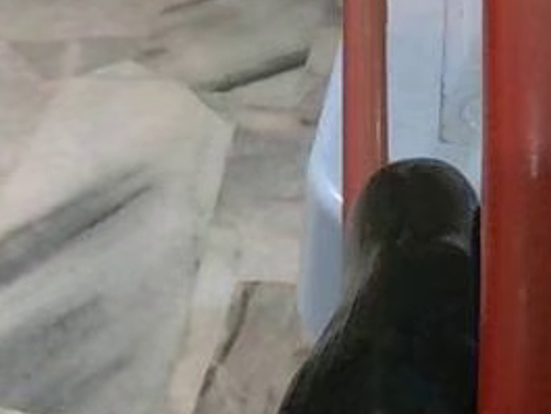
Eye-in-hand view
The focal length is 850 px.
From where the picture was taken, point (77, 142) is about 1.29 meters away.
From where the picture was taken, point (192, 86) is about 1.39 meters away.
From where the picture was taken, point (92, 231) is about 1.15 meters away.
